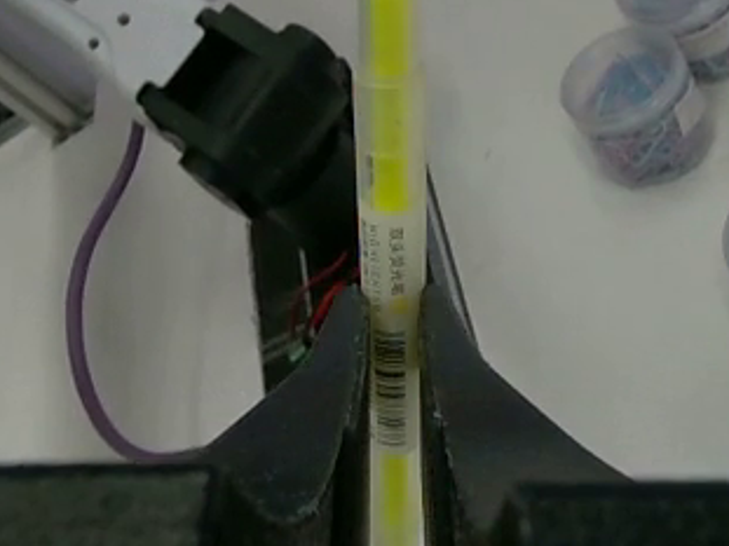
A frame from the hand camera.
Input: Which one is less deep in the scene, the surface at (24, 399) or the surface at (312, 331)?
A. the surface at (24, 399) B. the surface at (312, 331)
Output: B.
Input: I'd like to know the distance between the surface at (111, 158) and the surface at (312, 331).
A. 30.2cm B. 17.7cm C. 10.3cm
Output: A.
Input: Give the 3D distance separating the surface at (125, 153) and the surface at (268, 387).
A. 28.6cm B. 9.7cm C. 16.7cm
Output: A.
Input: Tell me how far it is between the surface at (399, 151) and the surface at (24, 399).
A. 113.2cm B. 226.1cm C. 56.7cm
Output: C.
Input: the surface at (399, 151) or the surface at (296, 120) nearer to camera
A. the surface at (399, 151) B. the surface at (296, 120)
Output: A.
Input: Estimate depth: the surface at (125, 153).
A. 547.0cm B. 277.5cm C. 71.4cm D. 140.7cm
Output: C.
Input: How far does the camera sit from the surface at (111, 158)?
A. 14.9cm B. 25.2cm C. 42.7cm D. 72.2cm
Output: D.
